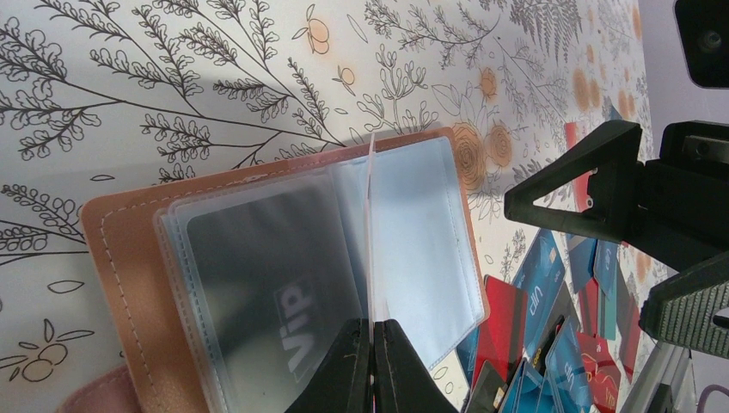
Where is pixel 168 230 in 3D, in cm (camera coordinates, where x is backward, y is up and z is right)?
(-9.1, -0.6, -4.8)

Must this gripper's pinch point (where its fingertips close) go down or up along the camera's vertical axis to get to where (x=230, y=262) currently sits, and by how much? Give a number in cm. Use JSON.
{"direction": "up", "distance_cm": 1.9}

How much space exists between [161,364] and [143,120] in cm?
6.4

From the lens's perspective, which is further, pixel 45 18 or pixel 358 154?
pixel 358 154

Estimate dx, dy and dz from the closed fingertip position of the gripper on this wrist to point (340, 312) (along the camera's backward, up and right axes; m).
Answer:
(-0.029, -0.001, -0.010)

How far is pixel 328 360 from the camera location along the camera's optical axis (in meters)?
0.071

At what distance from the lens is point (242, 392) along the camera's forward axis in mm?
100

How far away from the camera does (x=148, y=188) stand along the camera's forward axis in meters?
0.096

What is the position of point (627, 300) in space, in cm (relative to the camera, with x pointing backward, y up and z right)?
(-40.3, -10.4, 28.6)

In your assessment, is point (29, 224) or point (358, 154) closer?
point (29, 224)

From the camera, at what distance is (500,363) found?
217mm

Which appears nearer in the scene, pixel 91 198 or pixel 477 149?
pixel 91 198

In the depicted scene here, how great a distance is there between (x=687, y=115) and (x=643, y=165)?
0.522 metres

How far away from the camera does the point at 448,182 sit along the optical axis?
174 millimetres

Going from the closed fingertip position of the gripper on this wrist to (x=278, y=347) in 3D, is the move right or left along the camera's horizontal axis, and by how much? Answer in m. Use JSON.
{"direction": "left", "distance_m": 0.027}

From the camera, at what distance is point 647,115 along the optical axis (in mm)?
528

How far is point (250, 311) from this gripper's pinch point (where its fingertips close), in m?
0.035

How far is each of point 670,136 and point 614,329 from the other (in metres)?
0.253

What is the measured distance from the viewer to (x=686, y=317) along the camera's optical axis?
105mm

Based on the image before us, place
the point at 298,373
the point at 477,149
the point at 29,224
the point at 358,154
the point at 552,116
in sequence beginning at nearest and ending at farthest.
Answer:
the point at 29,224 → the point at 298,373 → the point at 358,154 → the point at 477,149 → the point at 552,116

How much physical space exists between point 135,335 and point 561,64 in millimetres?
353

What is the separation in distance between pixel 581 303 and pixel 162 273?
0.326 meters

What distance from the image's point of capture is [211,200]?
0.319 feet

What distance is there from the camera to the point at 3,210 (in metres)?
0.082

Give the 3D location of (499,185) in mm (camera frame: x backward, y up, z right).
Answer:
(-232, 12, 83)

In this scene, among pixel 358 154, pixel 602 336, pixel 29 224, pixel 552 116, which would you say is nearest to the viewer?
pixel 29 224

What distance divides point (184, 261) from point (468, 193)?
15.5 centimetres
